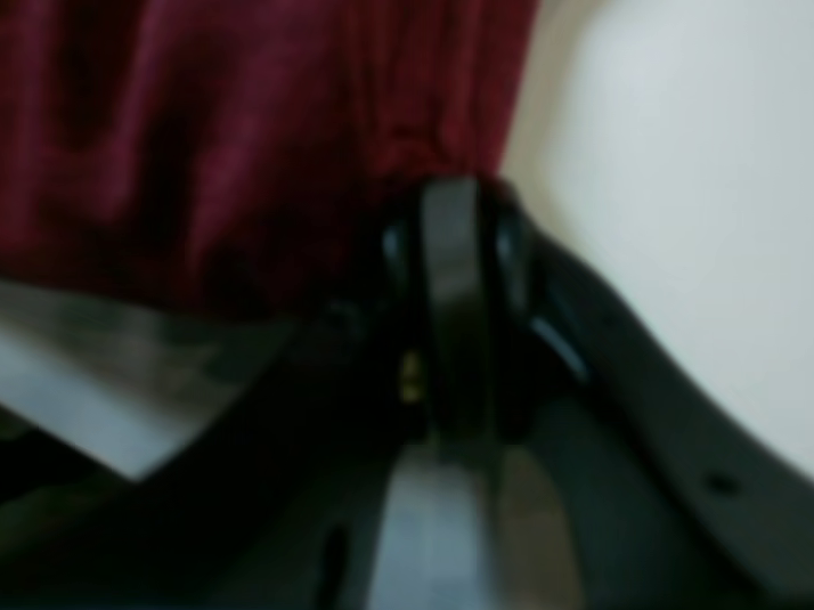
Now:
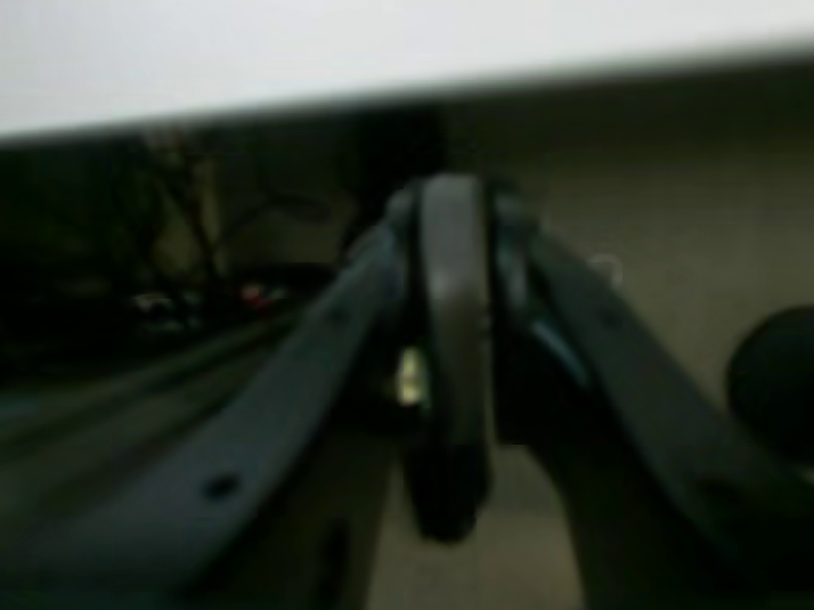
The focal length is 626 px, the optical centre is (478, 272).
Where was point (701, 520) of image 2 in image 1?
on the gripper
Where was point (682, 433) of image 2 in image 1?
on the gripper
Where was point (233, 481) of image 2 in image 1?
on the gripper
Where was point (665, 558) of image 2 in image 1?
on the gripper
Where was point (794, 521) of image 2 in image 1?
on the gripper
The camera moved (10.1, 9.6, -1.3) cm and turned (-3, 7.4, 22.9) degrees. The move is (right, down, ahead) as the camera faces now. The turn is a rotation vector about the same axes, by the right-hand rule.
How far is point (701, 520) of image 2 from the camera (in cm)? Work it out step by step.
Match in image 1: it moves with the camera, so can't triangulate
Depth ≈ 5.3 cm
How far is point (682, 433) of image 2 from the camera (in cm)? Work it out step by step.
Match in image 1: it moves with the camera, so can't triangulate
Depth ≈ 6.4 cm
